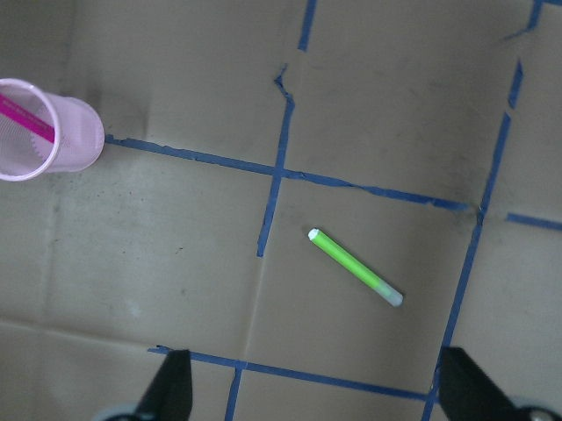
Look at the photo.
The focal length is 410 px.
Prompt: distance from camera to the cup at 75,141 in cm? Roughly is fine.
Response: 39 cm from the camera.

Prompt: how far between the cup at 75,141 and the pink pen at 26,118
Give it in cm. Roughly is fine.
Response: About 5 cm.

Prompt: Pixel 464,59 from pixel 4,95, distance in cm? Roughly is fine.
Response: Roughly 46 cm.

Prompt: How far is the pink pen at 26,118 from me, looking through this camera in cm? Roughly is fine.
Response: Its depth is about 39 cm.

